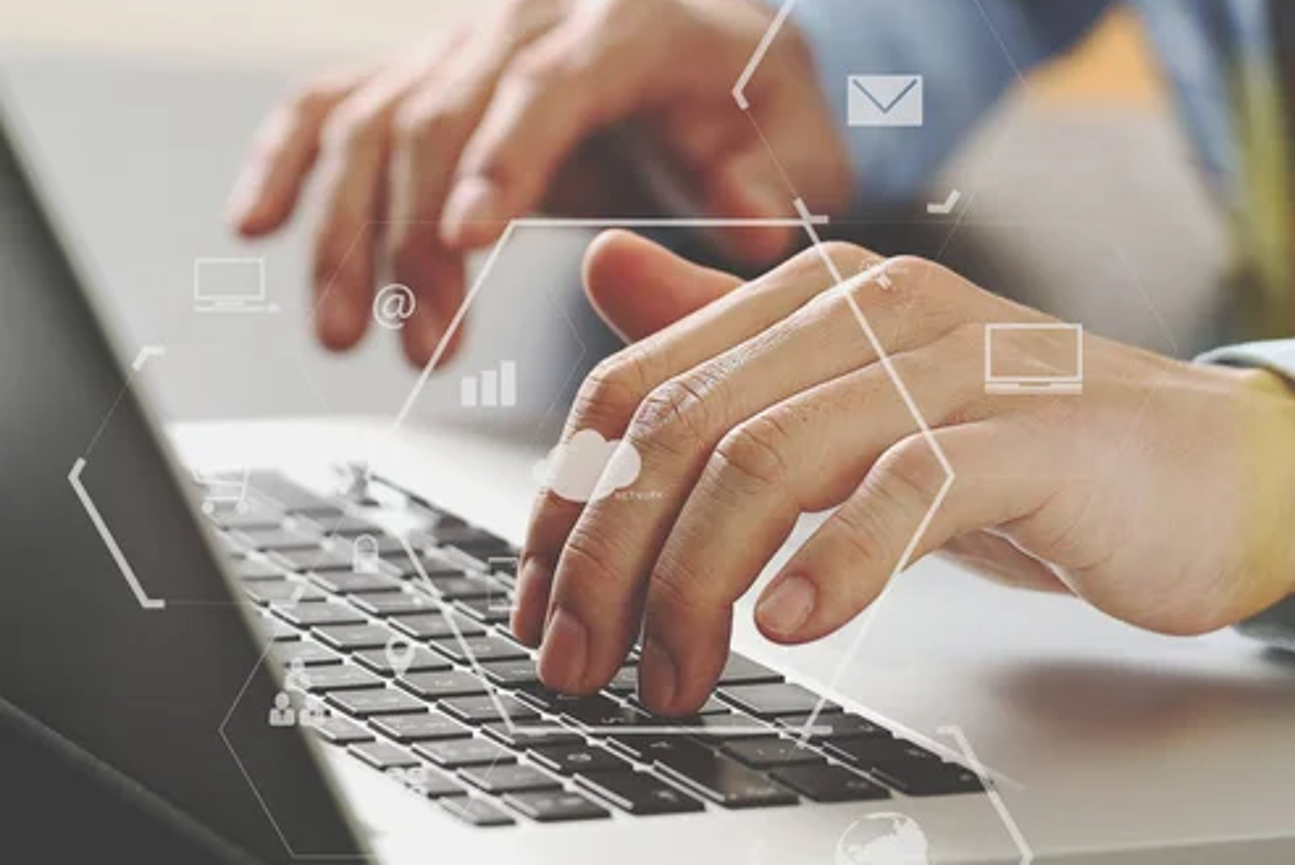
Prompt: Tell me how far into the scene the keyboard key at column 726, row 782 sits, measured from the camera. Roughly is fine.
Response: Approx. 57 cm.

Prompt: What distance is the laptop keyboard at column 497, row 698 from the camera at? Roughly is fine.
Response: Approx. 58 cm.

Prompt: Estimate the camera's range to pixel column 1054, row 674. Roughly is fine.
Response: Approx. 61 cm.

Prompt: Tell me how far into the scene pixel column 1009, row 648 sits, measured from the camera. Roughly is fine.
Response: Approx. 61 cm.

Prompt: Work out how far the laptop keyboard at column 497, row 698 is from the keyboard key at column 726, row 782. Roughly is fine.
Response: Approx. 5 cm.

